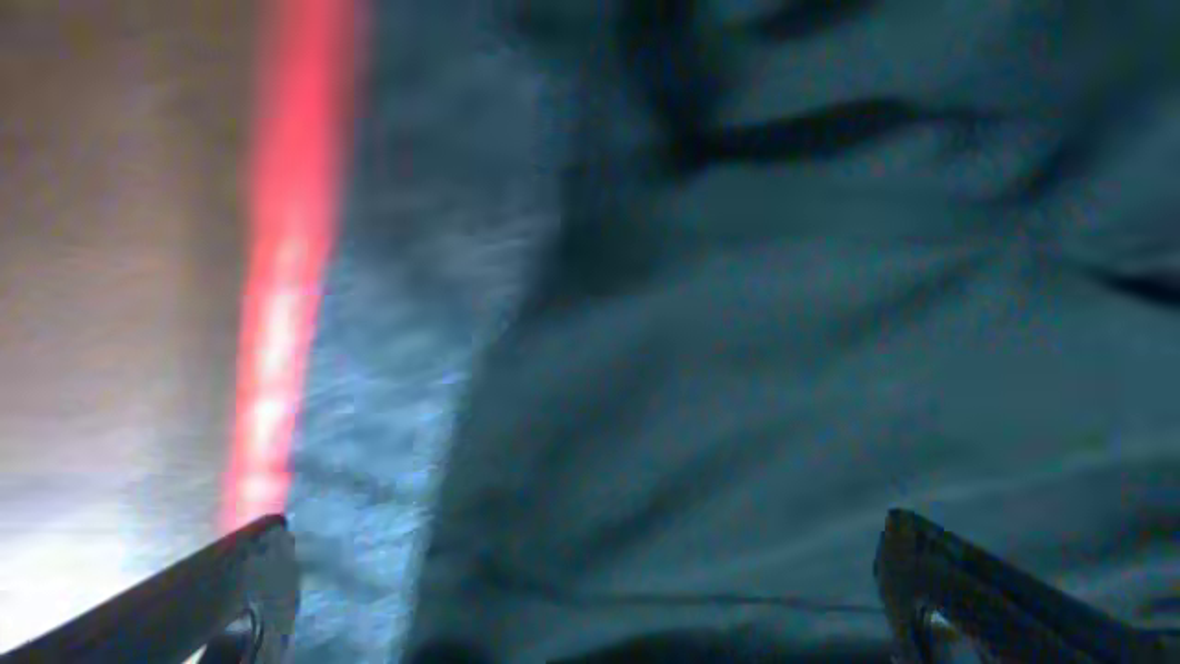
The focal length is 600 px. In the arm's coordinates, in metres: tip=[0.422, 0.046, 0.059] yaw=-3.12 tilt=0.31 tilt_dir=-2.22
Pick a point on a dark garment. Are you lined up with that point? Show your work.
Dark garment: at (845, 329)
Spot straight below the gripper: (539, 405)
Error right in the picture ~ 0.089 m
Error up in the picture ~ 0.018 m
Picture right, in the arm's axes = (cos(yaw), sin(yaw)) = (cos(-3.12), sin(-3.12)) = (-1.000, -0.022)
Picture up, in the arm's axes = (-sin(yaw), cos(yaw)) = (0.022, -1.000)
Move = error right * picture right + error up * picture up = 0.089 * (-1.000, -0.022) + 0.018 * (0.022, -1.000) = (-0.089, -0.020) m
New position = tip + move = (0.422, 0.046) + (-0.089, -0.020) = (0.333, 0.026) m
Length of the move = sqrt((-0.089)**2 + (-0.020)**2) = 0.091 m
Lined up (within 0.02 m)? 0.091 >= 0.02, so no
